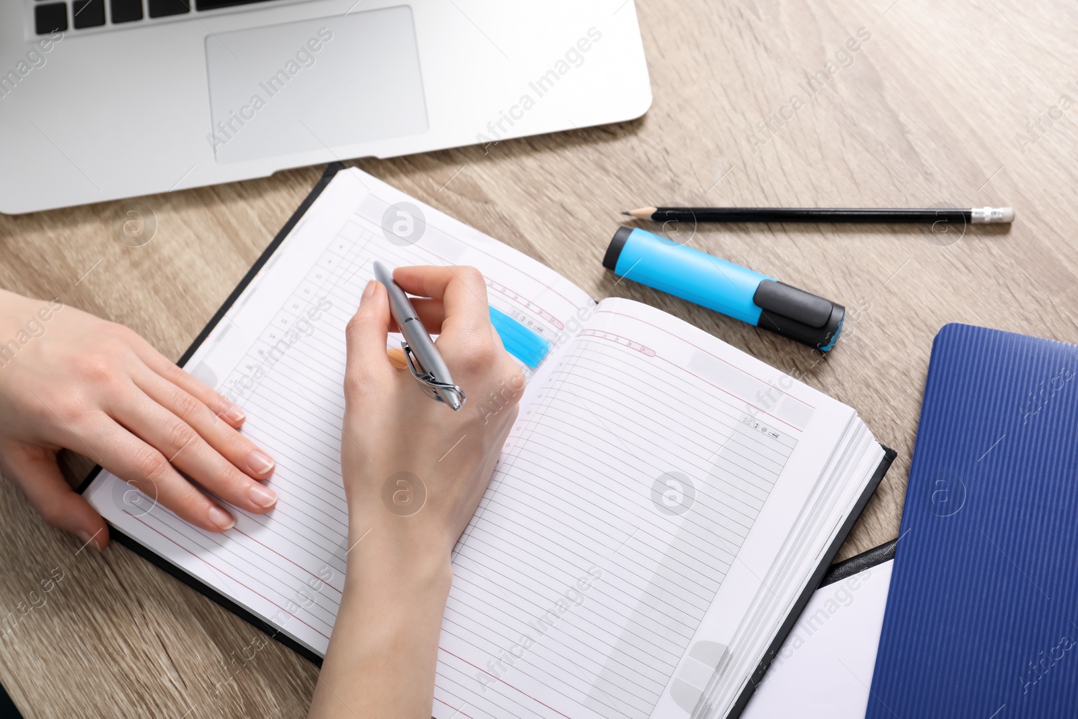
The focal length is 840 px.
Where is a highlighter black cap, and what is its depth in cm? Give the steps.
Position in the image: (799, 315)
Opposite edges: (754, 294), (839, 332)
Apparent span = √((839 − 754)² + (332 − 294)²) = 93 px
Actual span ≈ 4.1 cm
Depth = focal length × actual span ÷ apparent span = 840 × 4.1 ÷ 93 = 37.0 cm
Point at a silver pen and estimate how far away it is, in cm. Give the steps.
Position in the image: (420, 344)
Opposite edges: (375, 262), (454, 411)
Apparent span = √((454 − 375)² + (411 − 262)²) = 169 px
Actual span ≈ 6.6 cm
Depth = focal length × actual span ÷ apparent span = 840 × 6.6 ÷ 169 = 32.8 cm
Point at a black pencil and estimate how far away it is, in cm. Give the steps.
Position in the image: (819, 213)
Opposite edges: (622, 213), (1013, 213)
Apparent span = 1013 − 622 = 391 px
Actual span ≈ 18.4 cm
Depth = focal length × actual span ÷ apparent span = 840 × 18.4 ÷ 391 = 39.5 cm
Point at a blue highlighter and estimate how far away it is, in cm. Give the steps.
Position in the image: (725, 288)
Opposite edges: (612, 244), (840, 331)
Apparent span = √((840 − 612)² + (331 − 244)²) = 244 px
Actual span ≈ 11.0 cm
Depth = focal length × actual span ÷ apparent span = 840 × 11.0 ÷ 244 = 37.9 cm
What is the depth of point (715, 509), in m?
0.354
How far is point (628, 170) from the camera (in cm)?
40.7
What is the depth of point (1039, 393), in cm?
36.3
